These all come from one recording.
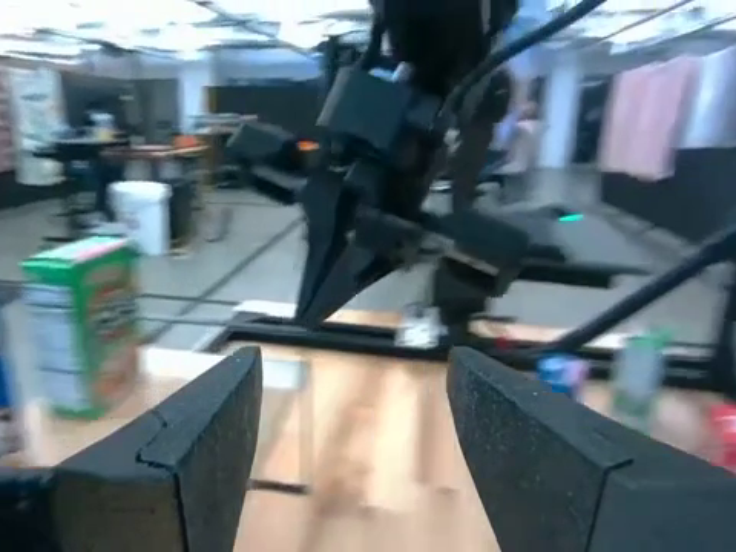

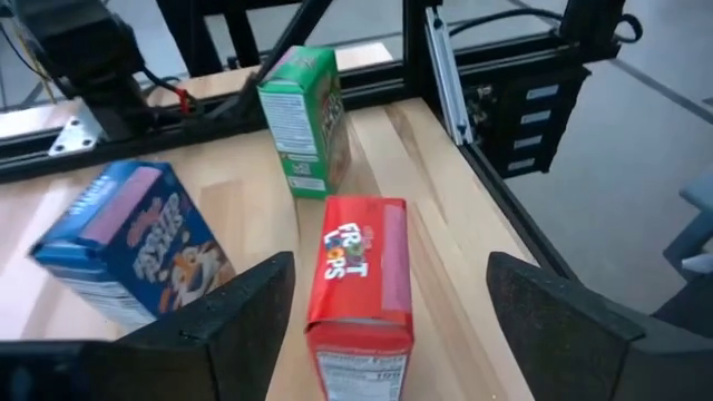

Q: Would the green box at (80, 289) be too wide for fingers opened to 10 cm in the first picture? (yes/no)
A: no
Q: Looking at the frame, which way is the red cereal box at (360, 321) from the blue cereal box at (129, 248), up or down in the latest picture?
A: down
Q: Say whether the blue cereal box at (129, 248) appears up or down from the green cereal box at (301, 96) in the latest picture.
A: down
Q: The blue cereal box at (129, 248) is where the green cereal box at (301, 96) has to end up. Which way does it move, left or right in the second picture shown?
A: left
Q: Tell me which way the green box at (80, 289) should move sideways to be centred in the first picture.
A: right
